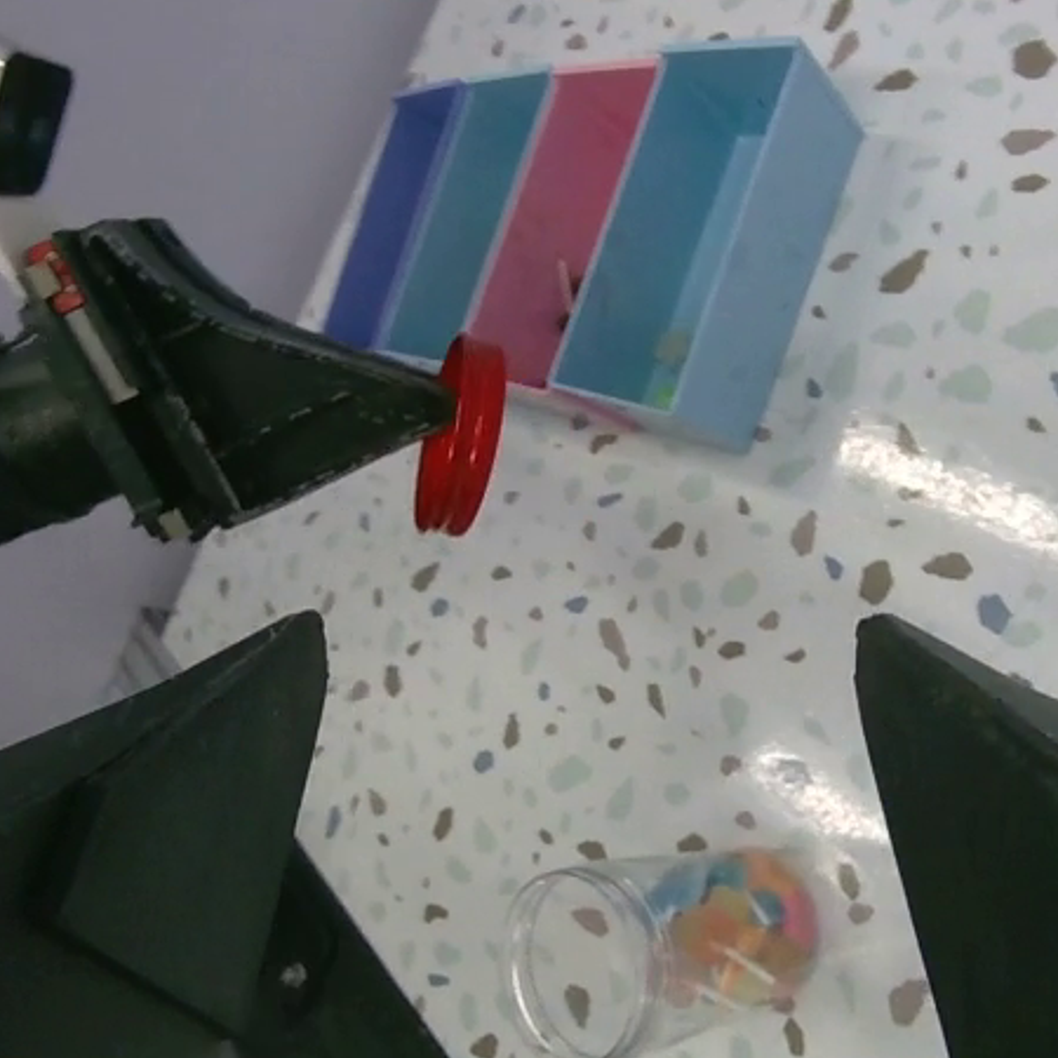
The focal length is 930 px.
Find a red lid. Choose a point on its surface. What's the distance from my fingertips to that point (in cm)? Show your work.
Where the fingertips would meet: pixel (588, 636), depth ≈ 14.9 cm
Red lid: pixel (454, 469), depth ≈ 26.9 cm
Forward = object depth - fingertip depth = 26.9 - 14.9 = 12.0 cm
Right of the fingertips ≈ -4.0 cm
Down from the fingertips ≈ -3.4 cm
Straight-line distance = √(forward² + right² + down²) = √(12.0² + (-4.0)² + (-3.4)²) = 13.1 cm
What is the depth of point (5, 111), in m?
0.257
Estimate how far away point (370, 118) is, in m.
0.743
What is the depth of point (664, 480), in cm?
47.1
